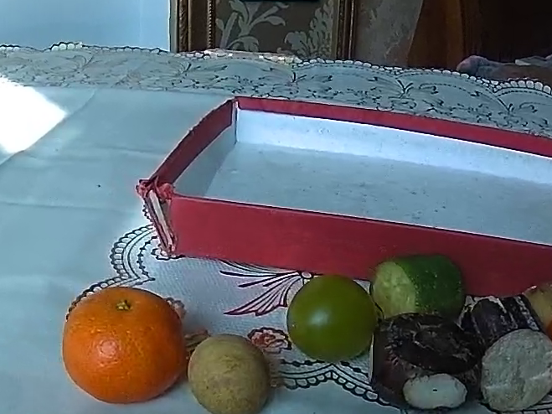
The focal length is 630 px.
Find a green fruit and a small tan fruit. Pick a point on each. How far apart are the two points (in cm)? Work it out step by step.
Green fruit: at (332, 316), depth ≈ 22.4 cm
Small tan fruit: at (228, 377), depth ≈ 19.9 cm
Difference across the image ≈ 4.4 cm
Depth difference = 22.4 − 19.9 = 2.5 cm
Total distance = √(difference across the image² + depth difference²) = √(4.4² + 2.5²) = 5.1 cm
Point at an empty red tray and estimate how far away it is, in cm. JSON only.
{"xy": [322, 234], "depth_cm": 27.0}
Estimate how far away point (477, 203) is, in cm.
36.7
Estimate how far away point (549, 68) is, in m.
1.224
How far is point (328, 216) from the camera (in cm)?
26.3
